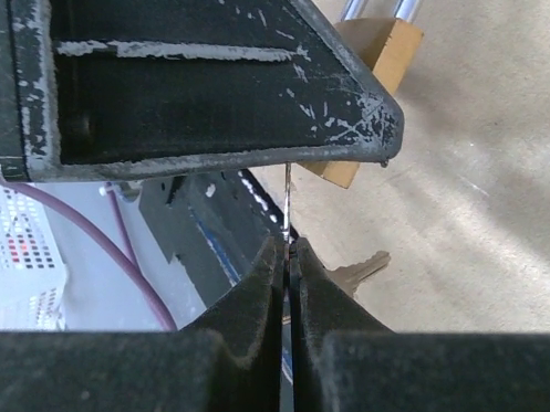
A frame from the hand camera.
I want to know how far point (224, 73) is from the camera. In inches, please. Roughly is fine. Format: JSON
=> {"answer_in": 4}
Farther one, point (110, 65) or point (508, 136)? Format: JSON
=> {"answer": "point (508, 136)"}
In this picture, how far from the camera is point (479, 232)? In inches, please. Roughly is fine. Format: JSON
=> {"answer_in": 7}
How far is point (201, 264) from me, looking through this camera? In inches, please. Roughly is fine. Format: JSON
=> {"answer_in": 13}
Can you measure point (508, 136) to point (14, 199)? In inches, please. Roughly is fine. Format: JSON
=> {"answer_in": 28}
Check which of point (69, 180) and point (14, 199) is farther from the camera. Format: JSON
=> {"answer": "point (14, 199)"}
